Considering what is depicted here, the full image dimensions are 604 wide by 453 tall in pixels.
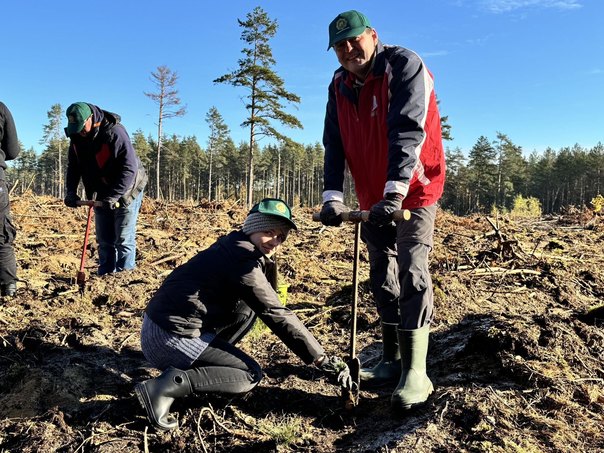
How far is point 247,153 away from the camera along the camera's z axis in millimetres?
71921

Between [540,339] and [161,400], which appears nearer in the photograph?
[161,400]

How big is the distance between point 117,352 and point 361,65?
2995 mm

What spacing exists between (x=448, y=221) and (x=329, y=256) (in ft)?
20.8

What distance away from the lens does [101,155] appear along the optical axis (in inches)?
210

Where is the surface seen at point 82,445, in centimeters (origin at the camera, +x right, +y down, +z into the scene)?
(-120, 120, 241)

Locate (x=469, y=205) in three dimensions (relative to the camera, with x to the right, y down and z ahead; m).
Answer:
(25.88, -3.29, 67.44)

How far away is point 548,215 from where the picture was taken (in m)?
20.0

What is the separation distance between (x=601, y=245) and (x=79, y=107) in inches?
397

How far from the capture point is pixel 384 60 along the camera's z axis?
2788 millimetres

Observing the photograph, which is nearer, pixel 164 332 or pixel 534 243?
pixel 164 332

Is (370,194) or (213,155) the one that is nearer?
(370,194)

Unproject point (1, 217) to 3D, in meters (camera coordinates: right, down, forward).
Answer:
(-3.38, -0.10, 4.90)

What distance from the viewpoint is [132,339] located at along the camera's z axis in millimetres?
4045

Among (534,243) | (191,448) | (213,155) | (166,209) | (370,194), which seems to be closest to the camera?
(191,448)

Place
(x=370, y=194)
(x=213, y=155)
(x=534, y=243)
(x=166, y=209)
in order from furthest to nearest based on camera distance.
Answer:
1. (x=213, y=155)
2. (x=166, y=209)
3. (x=534, y=243)
4. (x=370, y=194)

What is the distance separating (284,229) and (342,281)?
366cm

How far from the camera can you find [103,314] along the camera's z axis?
4707 millimetres

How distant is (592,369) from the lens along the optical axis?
3014 mm

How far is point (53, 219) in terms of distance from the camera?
983cm

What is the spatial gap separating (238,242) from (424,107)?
141 cm

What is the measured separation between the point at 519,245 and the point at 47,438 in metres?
6.65

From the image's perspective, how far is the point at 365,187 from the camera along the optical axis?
3.16 meters
